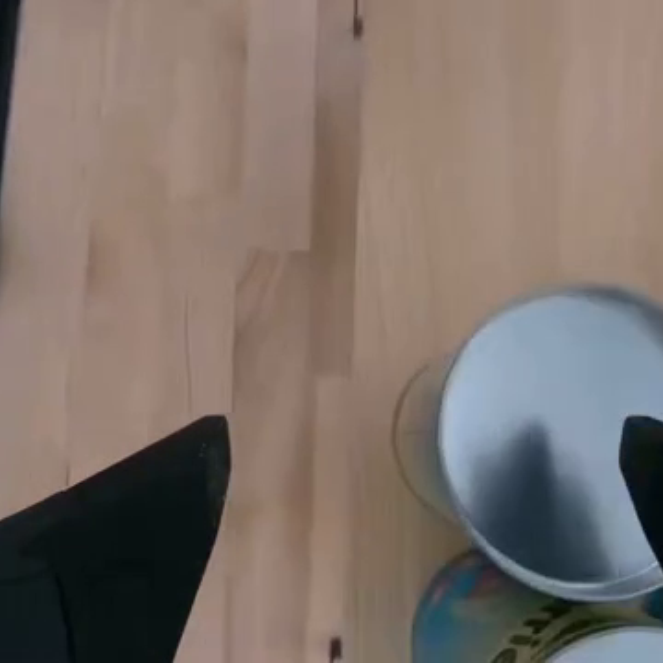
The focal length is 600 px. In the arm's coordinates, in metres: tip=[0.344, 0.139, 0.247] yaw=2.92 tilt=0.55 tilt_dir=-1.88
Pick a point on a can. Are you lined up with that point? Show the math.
Can: pixel (487, 619)
Going straight down, the gripper lands at: (390, 443)
Offset right in the picture ≈ 0.020 m
Offset up in the picture ≈ -0.045 m
Picture right, in the arm's axes = (cos(yaw), sin(yaw)) = (cos(2.92), sin(2.92)) = (-0.976, 0.220)
Picture up, in the arm's axes = (-sin(yaw), cos(yaw)) = (-0.220, -0.976)
Move = offset right × picture right + offset up × picture up = 0.020 × (-0.976, 0.220) + (-0.045) × (-0.220, -0.976) = (-0.010, 0.048) m
Goal = tip + move = (0.344, 0.139) + (-0.010, 0.048) = (0.334, 0.187) m
Distance to move = √((-0.010)² + 0.048²) = 0.049 m
Lined up (within 0.02 m)? 0.049 ≥ 0.02, so no
